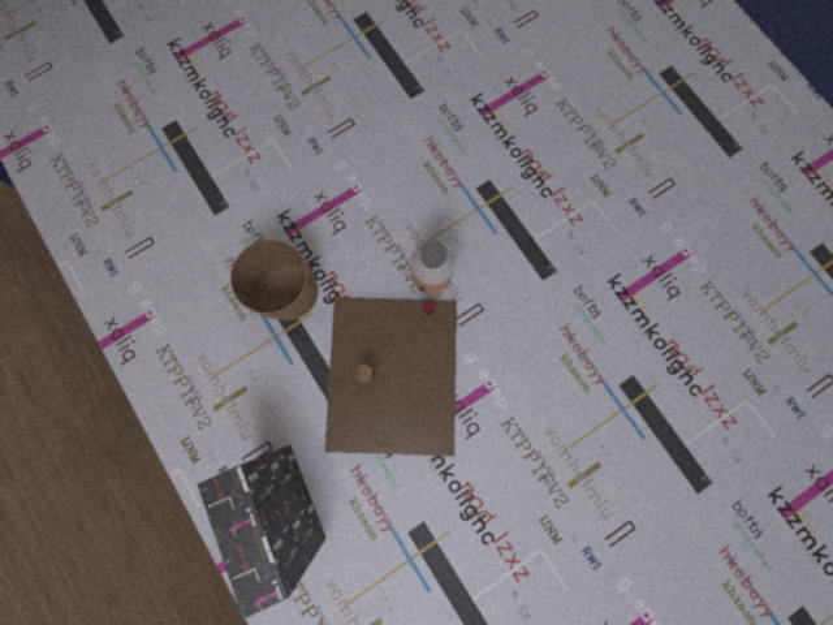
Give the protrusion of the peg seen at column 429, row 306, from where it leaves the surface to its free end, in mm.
19 mm
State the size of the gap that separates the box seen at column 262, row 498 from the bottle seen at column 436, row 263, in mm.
256 mm
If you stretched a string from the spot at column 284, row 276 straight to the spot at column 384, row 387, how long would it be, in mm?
202 mm
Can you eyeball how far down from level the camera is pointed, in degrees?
80 degrees
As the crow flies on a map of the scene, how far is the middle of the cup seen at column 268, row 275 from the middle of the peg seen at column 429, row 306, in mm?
190 mm
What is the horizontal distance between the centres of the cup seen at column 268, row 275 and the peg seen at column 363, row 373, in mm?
155 mm
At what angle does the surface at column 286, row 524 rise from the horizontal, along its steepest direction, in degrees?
90 degrees
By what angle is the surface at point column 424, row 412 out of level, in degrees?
0 degrees
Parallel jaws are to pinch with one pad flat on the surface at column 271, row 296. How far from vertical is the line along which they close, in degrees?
0 degrees
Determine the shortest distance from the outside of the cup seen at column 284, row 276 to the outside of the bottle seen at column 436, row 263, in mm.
121 mm
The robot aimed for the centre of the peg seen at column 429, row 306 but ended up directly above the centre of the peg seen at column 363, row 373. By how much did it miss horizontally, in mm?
117 mm
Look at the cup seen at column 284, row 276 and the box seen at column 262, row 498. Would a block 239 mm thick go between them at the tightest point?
No
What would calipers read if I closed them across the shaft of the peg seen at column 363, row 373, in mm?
21 mm
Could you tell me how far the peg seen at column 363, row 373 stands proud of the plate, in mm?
40 mm
